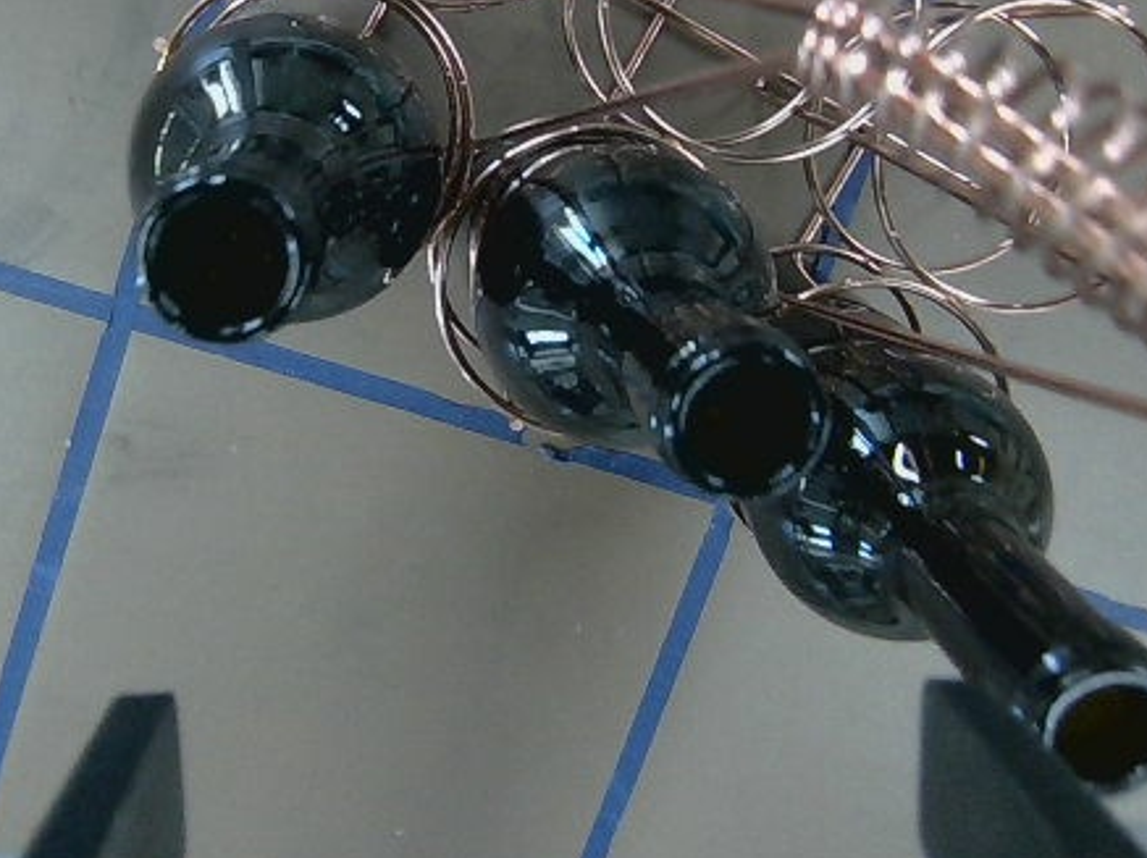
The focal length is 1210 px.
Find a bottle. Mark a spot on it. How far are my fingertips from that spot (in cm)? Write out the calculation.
Where the fingertips would meet: pixel (543, 713), depth ≈ 16.0 cm
Bottle: pixel (623, 271), depth ≈ 25.3 cm
Forward = object depth - fingertip depth = 25.3 - 16.0 = 9.3 cm
Right of the fingertips ≈ 2.3 cm
Down from the fingertips ≈ -5.7 cm
Straight-line distance = sqrt(forward^2 + right^2 + down^2) = sqrt(9.3^2 + 2.3^2 + (-5.7)^2) = 11.1 cm
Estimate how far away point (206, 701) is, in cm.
46.4
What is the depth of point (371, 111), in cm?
26.2
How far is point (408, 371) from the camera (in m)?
0.445
